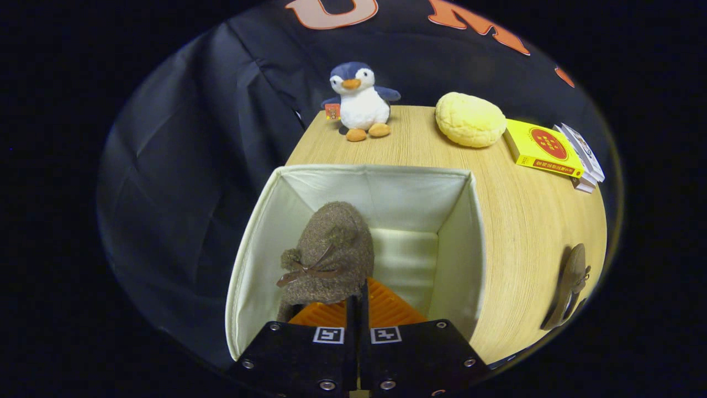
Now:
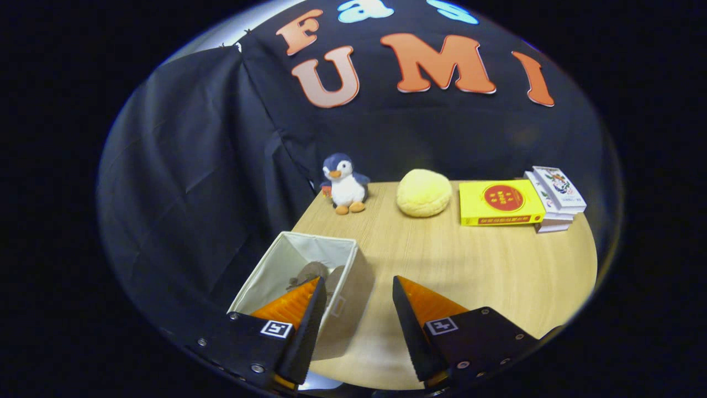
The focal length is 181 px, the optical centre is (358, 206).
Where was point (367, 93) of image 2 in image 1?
[386, 16]
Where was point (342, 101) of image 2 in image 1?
[352, 21]
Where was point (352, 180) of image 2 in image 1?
[374, 94]
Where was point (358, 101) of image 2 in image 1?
[374, 23]
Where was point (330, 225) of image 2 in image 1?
[341, 155]
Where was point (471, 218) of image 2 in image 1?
[528, 157]
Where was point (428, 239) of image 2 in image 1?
[488, 176]
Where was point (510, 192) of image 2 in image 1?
[553, 140]
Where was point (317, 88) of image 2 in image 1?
[317, 12]
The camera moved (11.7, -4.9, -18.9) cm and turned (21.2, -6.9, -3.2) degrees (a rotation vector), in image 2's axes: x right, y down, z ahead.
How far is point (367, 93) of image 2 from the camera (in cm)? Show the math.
In image 1: (386, 16)
Lens distortion: too large to triangulate
Depth by eye ≈ 58.8 cm
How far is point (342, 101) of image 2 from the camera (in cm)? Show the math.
In image 1: (352, 21)
Lens distortion: too large to triangulate
Depth by eye ≈ 65.4 cm
